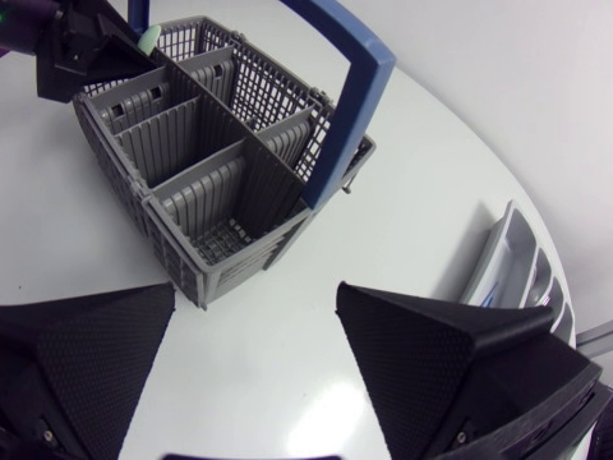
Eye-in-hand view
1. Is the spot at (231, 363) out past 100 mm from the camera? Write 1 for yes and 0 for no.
1
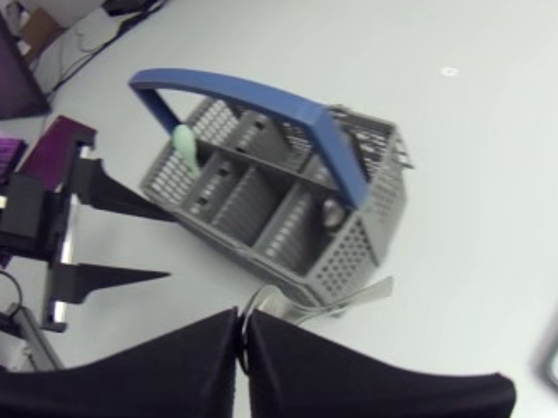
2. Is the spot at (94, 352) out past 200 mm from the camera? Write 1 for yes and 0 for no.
1
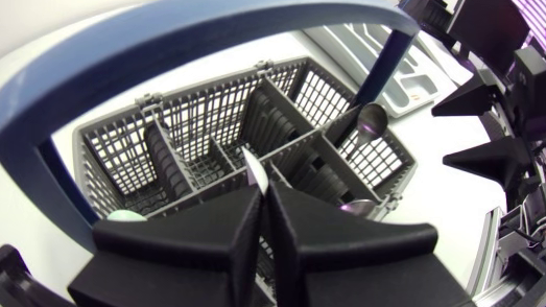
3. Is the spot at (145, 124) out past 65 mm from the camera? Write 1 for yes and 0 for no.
1
